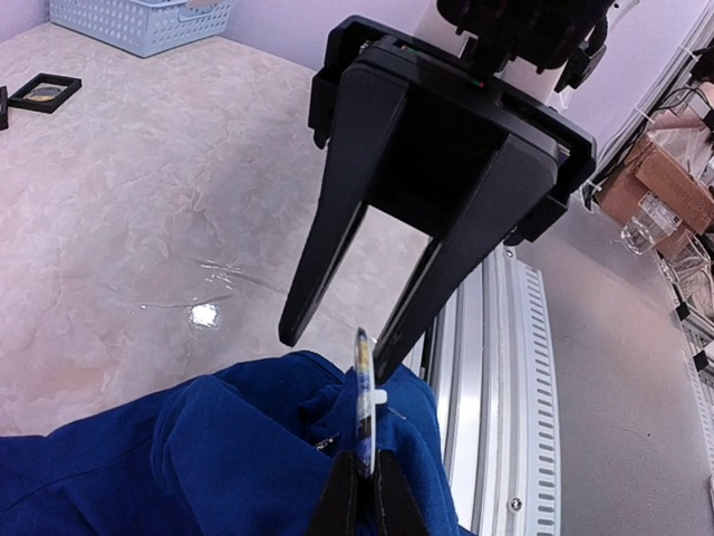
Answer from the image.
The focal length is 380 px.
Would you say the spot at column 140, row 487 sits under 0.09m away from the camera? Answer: No.
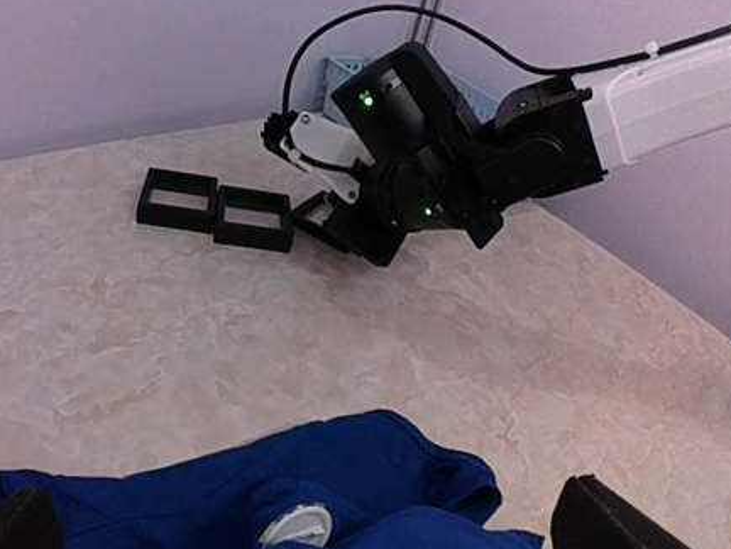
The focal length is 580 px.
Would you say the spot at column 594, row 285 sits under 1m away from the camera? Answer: Yes.
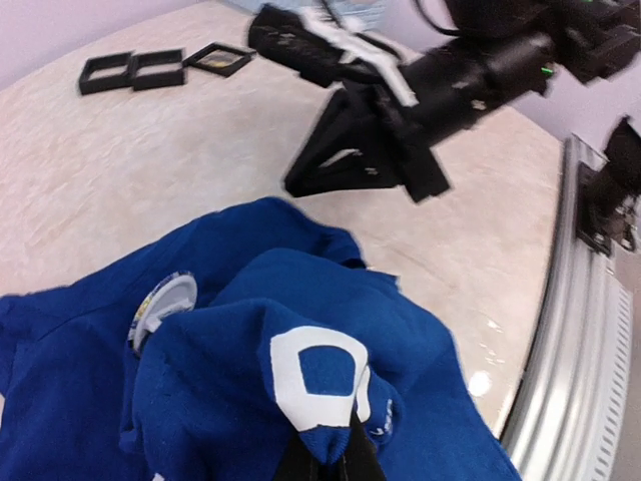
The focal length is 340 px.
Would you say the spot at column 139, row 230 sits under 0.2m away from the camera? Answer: No.
